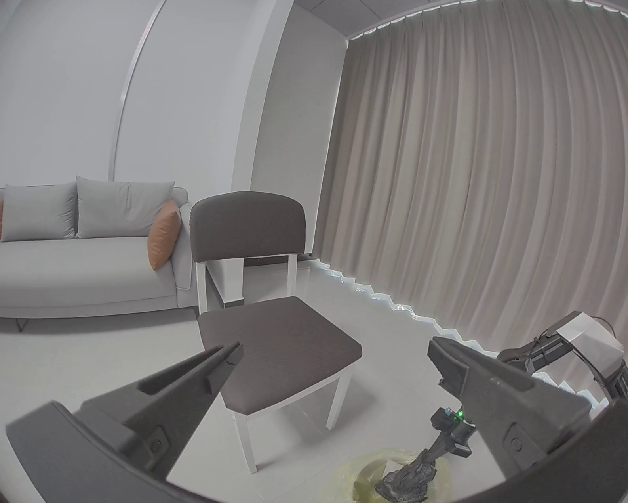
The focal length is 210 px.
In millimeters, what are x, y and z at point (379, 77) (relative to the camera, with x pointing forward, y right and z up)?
(1619, 639, 1772)

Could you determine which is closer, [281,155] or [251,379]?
[251,379]

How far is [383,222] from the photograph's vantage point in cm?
180.0

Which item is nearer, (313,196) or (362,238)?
(362,238)

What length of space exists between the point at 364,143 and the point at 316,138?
22.23 inches

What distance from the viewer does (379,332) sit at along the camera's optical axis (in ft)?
4.34

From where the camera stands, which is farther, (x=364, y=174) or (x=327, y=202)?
(x=327, y=202)

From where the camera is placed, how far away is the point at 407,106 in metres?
1.45

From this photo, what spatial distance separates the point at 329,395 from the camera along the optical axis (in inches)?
32.04

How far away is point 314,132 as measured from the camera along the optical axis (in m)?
2.06

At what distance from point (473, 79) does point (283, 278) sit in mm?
2362

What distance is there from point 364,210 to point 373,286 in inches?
28.85

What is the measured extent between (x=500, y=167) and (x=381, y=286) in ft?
4.50

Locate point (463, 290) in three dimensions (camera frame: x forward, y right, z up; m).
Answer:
(1.244, 1.061, -0.294)

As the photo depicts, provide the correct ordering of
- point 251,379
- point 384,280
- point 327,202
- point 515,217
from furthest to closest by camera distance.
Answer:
point 327,202
point 384,280
point 515,217
point 251,379

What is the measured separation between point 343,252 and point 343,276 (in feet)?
0.83

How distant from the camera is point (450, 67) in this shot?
3.530ft

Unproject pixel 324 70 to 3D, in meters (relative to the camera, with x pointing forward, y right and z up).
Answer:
(1.832, 0.084, 2.040)

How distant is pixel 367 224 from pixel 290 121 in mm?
1299

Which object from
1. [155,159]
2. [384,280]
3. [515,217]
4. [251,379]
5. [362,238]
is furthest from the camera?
[362,238]

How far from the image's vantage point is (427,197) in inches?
55.57

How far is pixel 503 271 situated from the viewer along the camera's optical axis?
1027 millimetres

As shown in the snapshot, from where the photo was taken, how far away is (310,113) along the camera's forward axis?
76.75 inches
